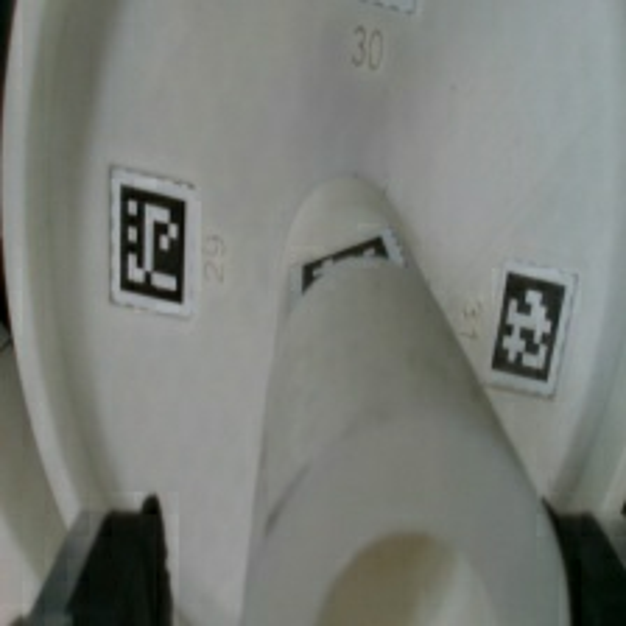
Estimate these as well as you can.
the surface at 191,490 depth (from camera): 0.16 m.
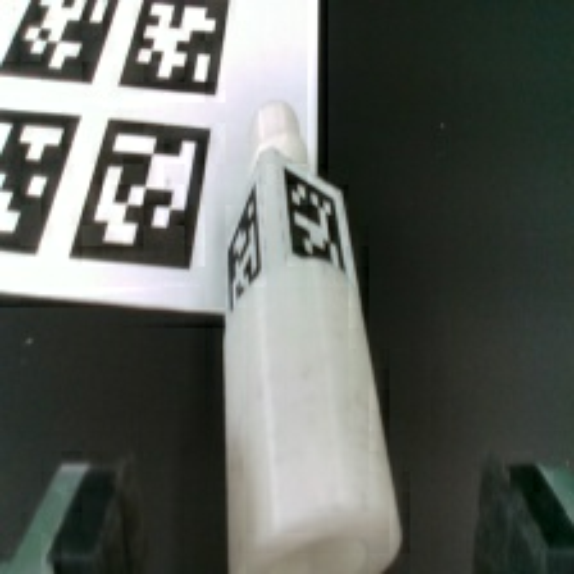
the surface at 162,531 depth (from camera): 0.12 m.
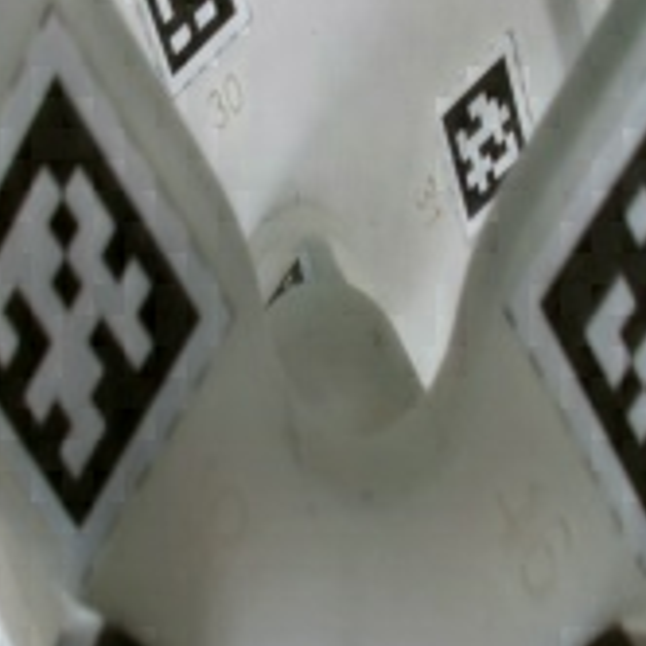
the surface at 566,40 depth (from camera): 0.18 m.
